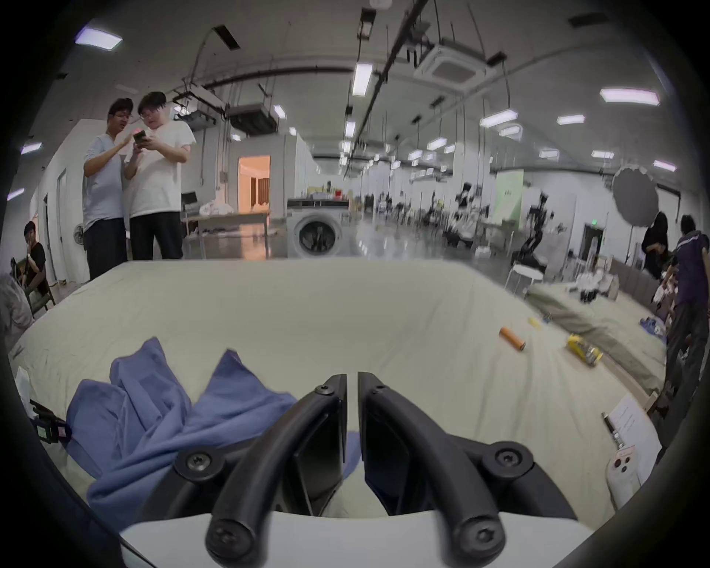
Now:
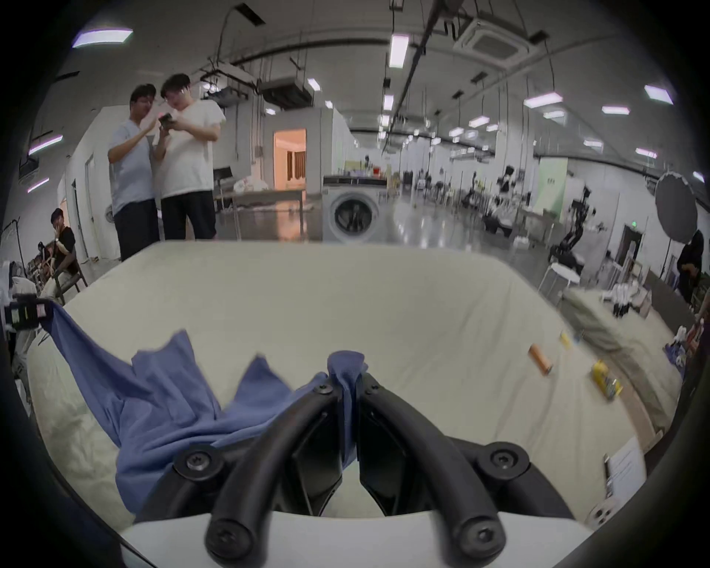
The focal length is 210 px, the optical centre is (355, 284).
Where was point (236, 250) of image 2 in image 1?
[204, 267]
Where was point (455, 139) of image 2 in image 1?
[414, 162]
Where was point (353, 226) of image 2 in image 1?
[317, 247]
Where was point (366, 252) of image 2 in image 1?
[332, 264]
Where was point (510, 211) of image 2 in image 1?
[470, 224]
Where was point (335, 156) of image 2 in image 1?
[297, 182]
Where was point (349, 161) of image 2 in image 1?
[311, 186]
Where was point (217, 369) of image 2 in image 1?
[190, 371]
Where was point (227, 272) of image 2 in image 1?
[197, 286]
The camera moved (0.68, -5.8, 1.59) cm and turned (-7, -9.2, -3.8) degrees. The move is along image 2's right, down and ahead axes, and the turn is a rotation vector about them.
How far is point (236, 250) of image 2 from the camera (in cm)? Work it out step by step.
Match in image 1: (204, 267)
Lens distortion: too large to triangulate
Depth by eye ≈ 78.5 cm
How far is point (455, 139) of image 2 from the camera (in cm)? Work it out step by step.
Match in image 1: (414, 162)
Lens distortion: too large to triangulate
Depth by eye ≈ 558.1 cm
